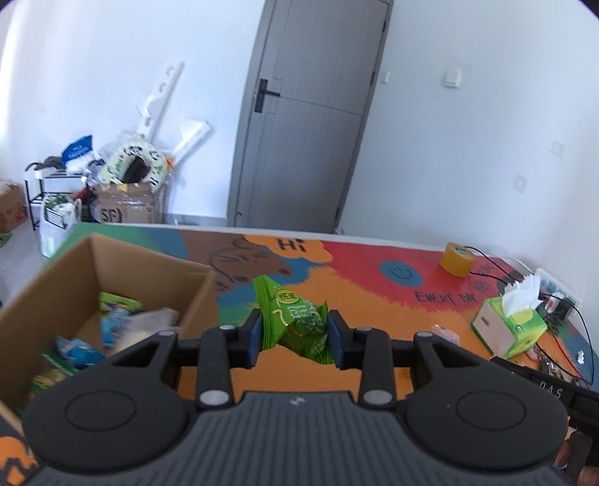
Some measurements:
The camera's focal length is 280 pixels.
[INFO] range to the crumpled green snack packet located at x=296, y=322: 0.13 meters.
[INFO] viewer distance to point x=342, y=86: 1.66 meters.
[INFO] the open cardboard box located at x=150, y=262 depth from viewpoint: 0.24 meters.
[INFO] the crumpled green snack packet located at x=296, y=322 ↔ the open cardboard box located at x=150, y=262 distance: 0.18 meters.
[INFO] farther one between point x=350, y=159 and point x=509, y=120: Point x=350, y=159.
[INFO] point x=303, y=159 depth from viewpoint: 1.88 meters.
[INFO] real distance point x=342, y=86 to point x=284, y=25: 0.59 meters.
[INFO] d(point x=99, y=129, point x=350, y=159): 1.82 meters.
